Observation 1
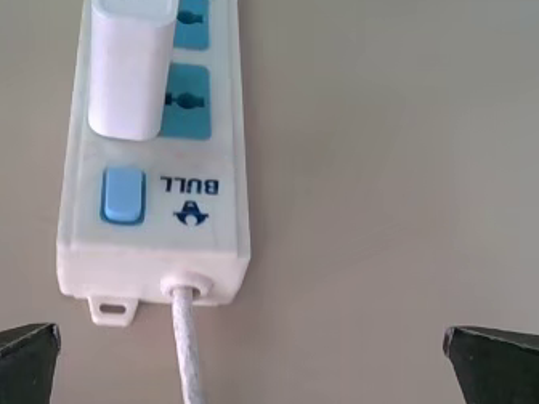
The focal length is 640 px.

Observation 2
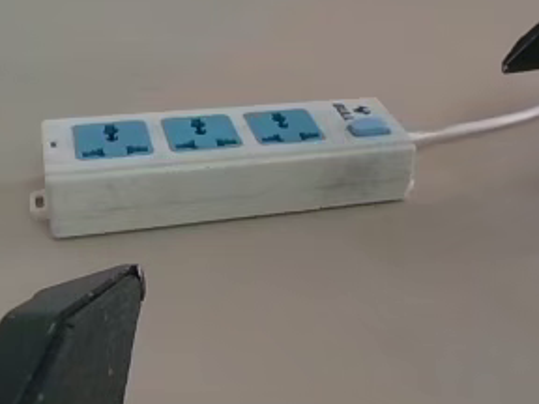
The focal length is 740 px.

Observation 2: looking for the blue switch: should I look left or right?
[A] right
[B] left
[A] right
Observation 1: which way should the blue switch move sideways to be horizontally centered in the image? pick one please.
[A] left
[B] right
[B] right
